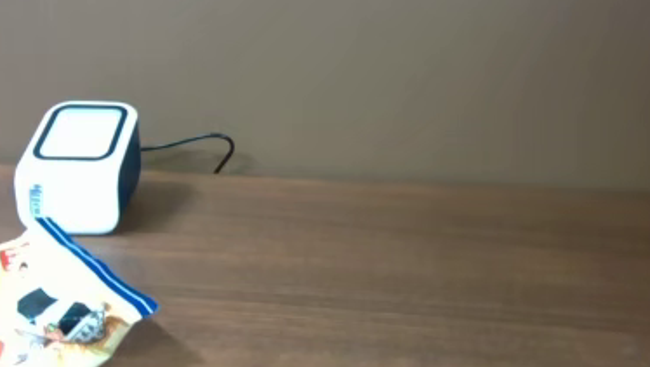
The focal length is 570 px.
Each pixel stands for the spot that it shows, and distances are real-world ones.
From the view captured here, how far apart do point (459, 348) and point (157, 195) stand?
34.6cm

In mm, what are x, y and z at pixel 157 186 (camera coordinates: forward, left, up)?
(599, 177, -4)

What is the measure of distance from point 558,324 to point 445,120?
10.57 inches

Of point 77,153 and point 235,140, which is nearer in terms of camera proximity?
point 77,153

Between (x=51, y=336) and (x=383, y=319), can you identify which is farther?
(x=383, y=319)

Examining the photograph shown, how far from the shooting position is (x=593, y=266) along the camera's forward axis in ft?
1.592

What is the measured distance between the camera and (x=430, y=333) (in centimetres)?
39.8

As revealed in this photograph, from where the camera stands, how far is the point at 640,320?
1.371 ft

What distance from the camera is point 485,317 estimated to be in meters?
0.415

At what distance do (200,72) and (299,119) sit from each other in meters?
0.116

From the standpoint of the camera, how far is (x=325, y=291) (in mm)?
438

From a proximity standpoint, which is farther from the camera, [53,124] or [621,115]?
[621,115]

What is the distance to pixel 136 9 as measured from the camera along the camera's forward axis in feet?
1.902

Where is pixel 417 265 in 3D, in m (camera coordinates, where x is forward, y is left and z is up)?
(0.477, -0.079, -0.070)

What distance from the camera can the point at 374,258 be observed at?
48.6 cm

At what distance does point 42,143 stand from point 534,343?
445mm

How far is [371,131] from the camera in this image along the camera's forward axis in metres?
0.623

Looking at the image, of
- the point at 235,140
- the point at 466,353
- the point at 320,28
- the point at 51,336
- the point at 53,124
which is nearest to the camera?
the point at 51,336

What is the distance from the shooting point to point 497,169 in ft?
2.080

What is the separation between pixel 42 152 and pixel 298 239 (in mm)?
239

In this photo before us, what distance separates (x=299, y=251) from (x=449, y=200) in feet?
0.622

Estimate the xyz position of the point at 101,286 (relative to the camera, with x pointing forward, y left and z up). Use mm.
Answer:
(357, 142, -65)

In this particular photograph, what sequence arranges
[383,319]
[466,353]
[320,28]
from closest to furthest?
[466,353] → [383,319] → [320,28]
